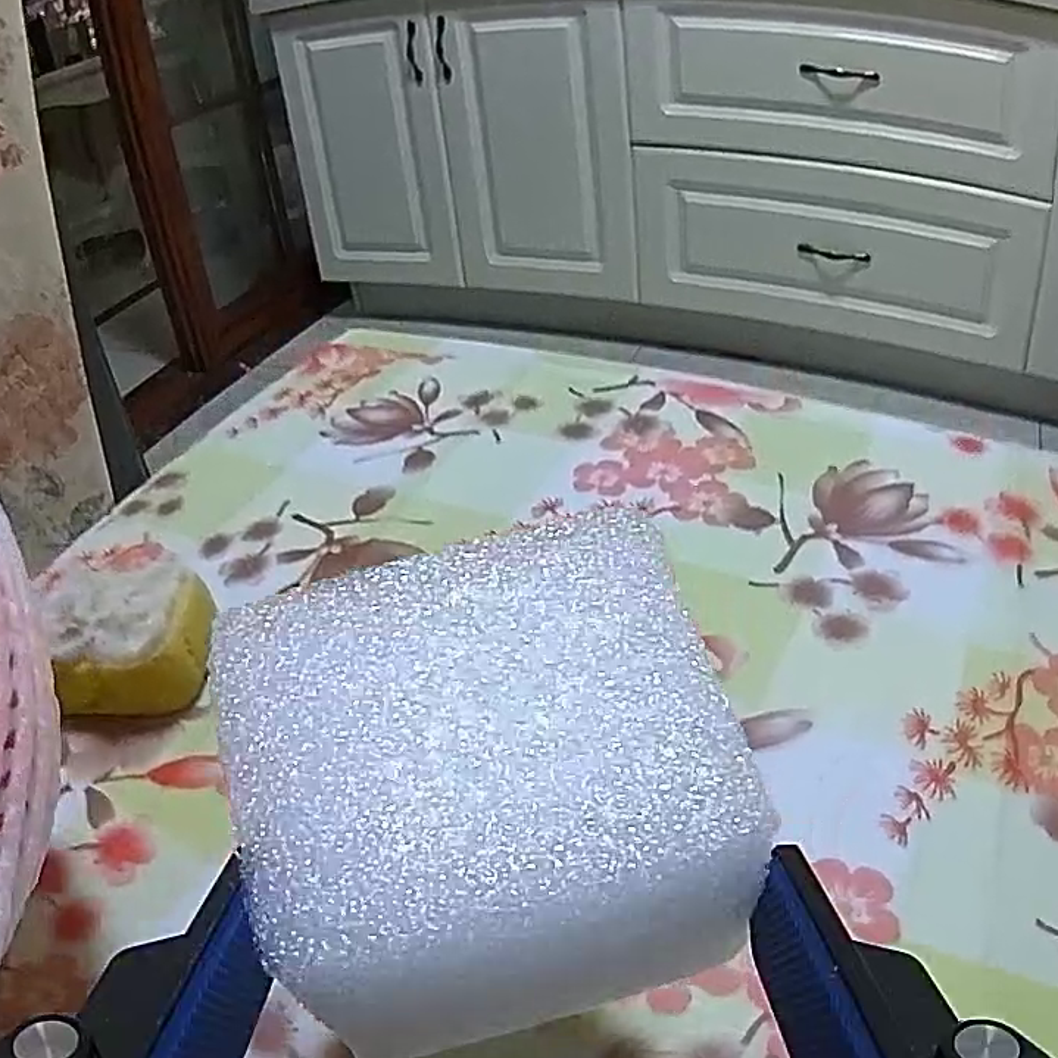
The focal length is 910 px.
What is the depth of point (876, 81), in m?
1.162
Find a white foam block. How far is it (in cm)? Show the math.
Pixel: (498, 796)
Endpoints: (242, 856), (733, 715)
Span in the image = sqrt((733 - 242)^2 + (856 - 715)^2) = 511 px
Actual span: about 6.6 cm
Distance from the camera = focal length * actual span / span in the image = 910 * 6.6 / 511 = 11.8 cm
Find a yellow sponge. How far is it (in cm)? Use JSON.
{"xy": [122, 609], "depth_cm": 28.2}
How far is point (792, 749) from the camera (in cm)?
25.0
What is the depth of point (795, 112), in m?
1.261
